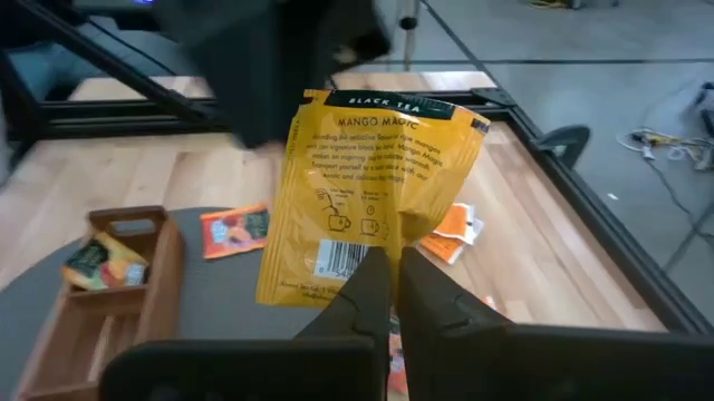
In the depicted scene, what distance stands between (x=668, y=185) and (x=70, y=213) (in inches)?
97.04

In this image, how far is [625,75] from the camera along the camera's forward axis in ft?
9.26

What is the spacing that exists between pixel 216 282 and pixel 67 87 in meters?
0.92

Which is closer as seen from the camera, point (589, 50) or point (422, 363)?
point (422, 363)

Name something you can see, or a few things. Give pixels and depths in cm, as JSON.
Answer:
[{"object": "yellow tea sachet", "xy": [374, 201], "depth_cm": 11.0}]

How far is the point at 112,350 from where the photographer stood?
1.007 ft

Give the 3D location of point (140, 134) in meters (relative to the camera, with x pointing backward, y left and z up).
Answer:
(-0.532, 0.316, 0.102)

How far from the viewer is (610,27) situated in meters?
3.59

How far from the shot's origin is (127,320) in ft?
1.07

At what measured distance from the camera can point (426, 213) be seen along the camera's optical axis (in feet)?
0.35

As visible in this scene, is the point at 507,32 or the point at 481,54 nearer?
the point at 481,54

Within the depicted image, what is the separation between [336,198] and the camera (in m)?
0.11

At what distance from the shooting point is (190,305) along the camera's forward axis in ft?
1.15

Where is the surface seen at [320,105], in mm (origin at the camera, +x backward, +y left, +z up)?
(-123, 11, 33)

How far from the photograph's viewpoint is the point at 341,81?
2.249ft

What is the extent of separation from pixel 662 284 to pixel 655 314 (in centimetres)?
3.5

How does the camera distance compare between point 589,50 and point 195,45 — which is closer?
point 195,45

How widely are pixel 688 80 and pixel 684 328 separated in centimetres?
350.9
